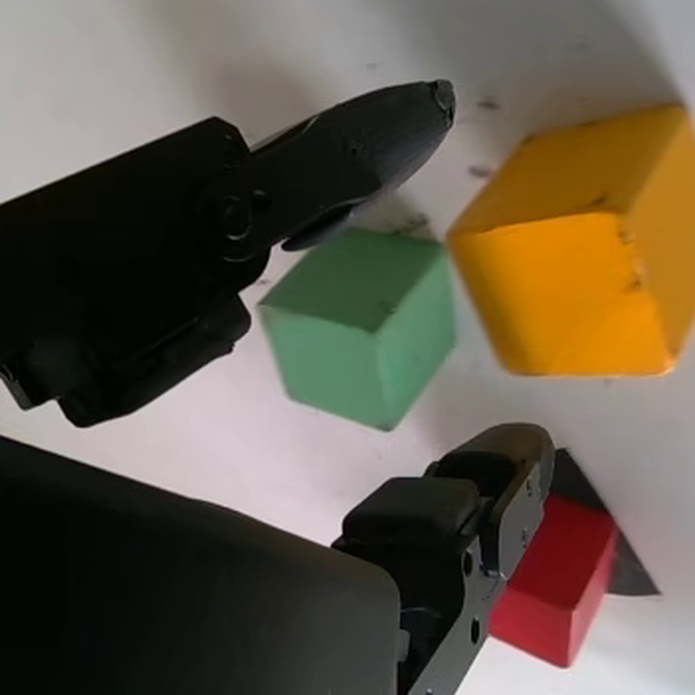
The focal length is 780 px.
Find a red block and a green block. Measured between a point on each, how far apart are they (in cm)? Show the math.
Red block: at (545, 612), depth: about 28.8 cm
Green block: at (361, 319), depth: about 24.2 cm
Offset in the image plane: about 12.6 cm
Depth offset = 28.8 - 24.2 = 4.6 cm
Straight-line distance = sqrt(offset in the image plane^2 + depth offset^2) = sqrt(12.6^2 + 4.6^2) = 13.4 cm
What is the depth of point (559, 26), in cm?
19.4
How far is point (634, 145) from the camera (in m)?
0.183
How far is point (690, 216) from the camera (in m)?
0.190
